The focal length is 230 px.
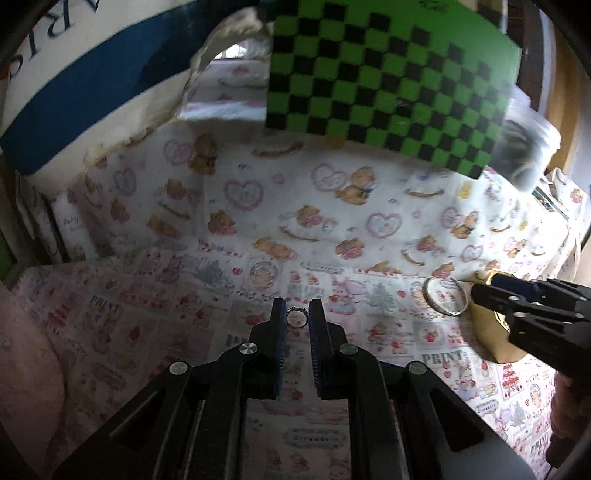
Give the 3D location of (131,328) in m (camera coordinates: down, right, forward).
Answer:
(0.074, -0.147, 0.157)

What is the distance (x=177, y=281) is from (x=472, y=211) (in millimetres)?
305

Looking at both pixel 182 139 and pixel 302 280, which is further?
pixel 302 280

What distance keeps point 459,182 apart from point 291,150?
15.1 cm

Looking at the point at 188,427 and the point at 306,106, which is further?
the point at 306,106

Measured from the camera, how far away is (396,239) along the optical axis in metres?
0.213

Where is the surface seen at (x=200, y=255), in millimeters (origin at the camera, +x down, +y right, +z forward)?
(10, -101, 231)

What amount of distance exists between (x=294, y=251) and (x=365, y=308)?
92 mm

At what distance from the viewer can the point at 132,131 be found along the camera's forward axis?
14.1cm

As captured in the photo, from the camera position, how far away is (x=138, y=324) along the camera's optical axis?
0.161 metres

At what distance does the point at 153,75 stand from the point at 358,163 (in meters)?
0.180

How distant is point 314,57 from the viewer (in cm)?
9.6

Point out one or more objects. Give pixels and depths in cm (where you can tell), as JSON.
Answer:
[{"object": "printed cloth", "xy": [148, 317], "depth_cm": 16.8}, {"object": "small ring", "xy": [297, 318]}]

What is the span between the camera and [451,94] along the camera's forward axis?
0.095 m

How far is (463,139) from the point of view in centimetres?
11.5

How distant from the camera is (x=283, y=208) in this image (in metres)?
0.198

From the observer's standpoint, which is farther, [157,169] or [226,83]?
[226,83]

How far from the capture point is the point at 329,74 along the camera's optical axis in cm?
10.3
